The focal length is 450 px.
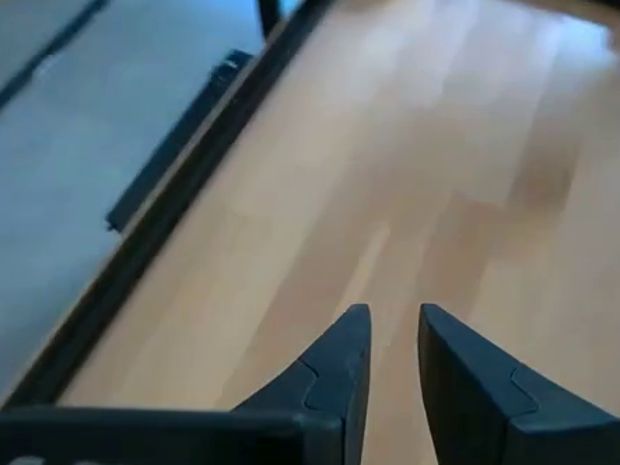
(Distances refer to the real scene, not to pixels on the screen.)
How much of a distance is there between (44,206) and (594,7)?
1.458 meters

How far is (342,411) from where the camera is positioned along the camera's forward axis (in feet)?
0.190

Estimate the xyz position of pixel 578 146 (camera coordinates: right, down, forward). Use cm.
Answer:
(25.1, -8.1, 40.2)

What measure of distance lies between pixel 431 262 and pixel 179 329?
0.200 m

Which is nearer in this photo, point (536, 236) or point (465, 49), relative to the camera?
point (536, 236)

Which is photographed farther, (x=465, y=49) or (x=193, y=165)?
(x=465, y=49)

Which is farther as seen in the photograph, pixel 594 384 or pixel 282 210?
pixel 282 210

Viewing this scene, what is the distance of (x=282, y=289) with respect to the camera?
353mm

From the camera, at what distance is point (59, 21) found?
5.945 ft

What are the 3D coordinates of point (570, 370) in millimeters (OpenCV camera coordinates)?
(190, 101, 311)

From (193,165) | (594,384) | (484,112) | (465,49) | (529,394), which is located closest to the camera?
(529,394)

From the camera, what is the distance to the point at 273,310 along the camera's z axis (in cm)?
34.6

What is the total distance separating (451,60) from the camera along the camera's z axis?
1.507 feet

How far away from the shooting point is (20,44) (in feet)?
5.774

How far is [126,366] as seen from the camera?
0.332 m

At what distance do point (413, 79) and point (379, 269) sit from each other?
0.210 metres

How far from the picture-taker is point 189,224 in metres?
0.383

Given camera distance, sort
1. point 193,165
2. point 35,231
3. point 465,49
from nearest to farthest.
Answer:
point 193,165 < point 465,49 < point 35,231

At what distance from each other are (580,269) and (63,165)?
1.523 m

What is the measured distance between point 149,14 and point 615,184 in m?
1.866

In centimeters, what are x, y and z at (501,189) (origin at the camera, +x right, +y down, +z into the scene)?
(16.9, -3.8, 38.5)

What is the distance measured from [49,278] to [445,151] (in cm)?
124.6

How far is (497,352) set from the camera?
7.6 centimetres
